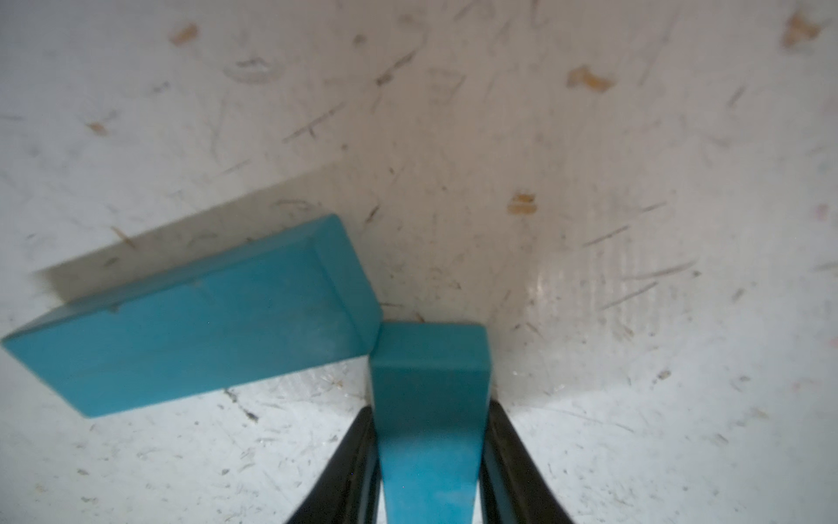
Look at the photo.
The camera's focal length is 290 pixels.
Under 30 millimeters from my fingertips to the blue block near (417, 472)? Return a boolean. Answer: True
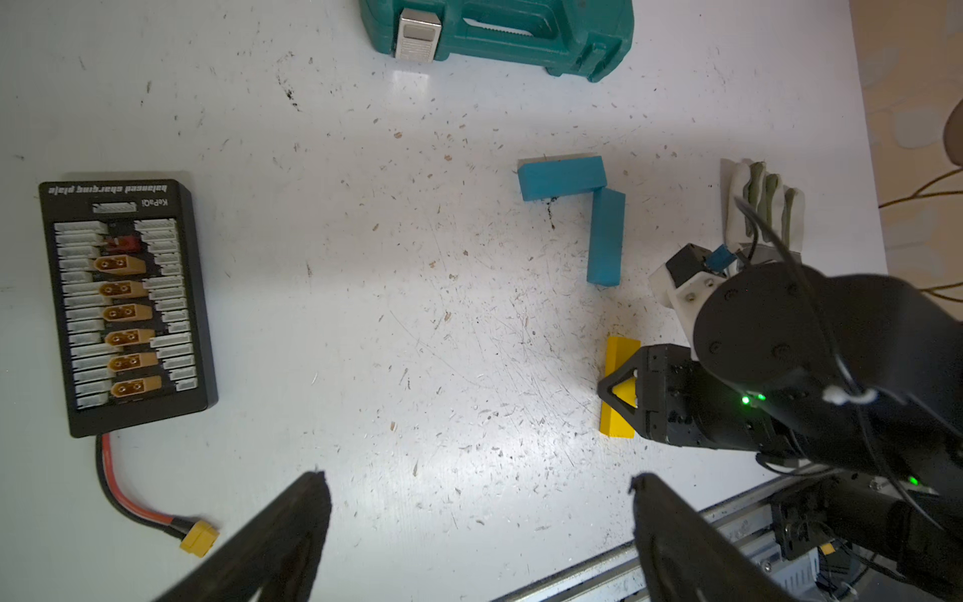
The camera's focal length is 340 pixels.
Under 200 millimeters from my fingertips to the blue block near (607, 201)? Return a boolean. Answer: False
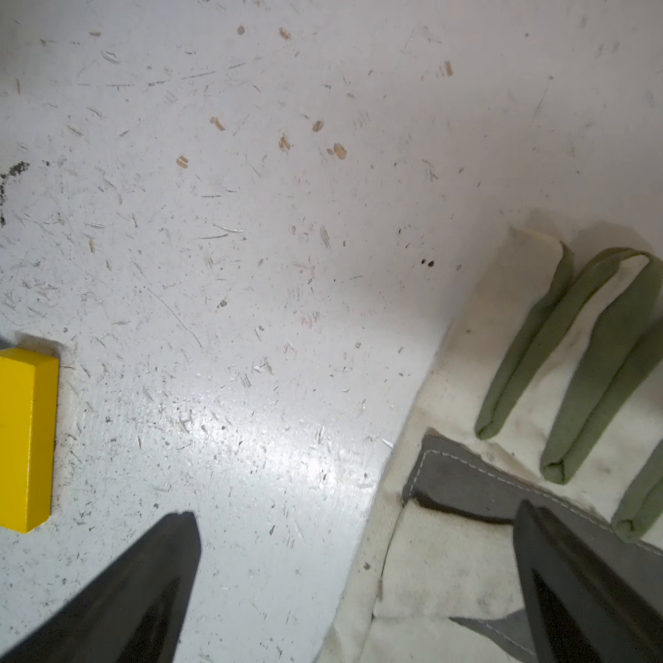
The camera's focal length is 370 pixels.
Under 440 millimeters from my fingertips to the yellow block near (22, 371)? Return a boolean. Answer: True
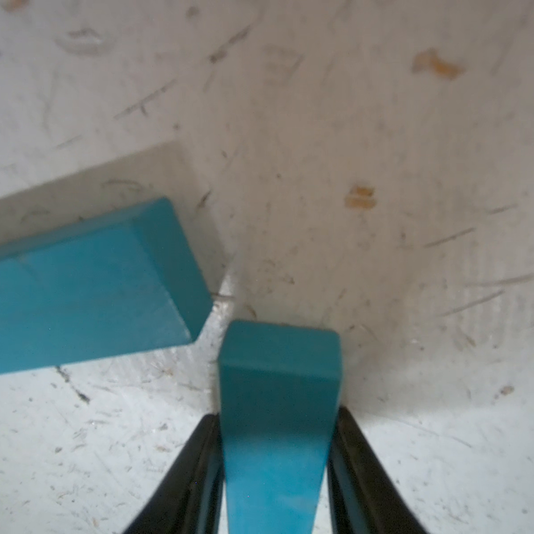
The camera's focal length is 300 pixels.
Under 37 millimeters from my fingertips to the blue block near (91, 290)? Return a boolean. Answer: False
